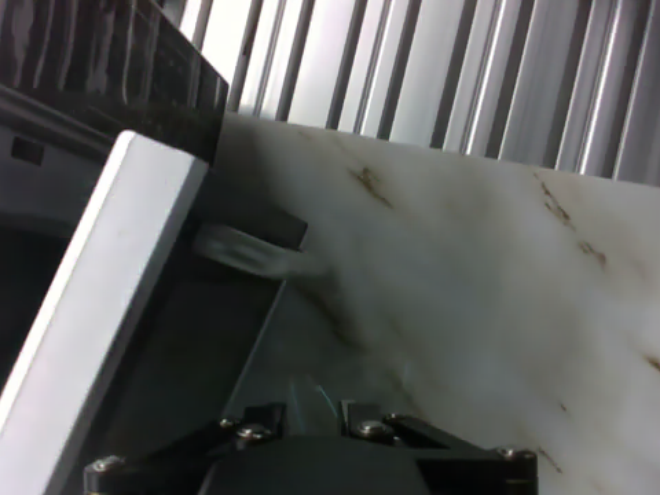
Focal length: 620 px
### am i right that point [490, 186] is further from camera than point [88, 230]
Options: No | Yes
Yes

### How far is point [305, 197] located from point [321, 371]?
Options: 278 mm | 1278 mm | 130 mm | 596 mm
130 mm

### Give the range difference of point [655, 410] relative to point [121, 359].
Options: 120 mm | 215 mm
215 mm

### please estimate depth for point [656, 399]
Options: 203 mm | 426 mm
426 mm

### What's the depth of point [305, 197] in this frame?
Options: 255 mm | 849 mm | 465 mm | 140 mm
465 mm

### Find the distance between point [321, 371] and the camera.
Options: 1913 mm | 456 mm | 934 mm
456 mm

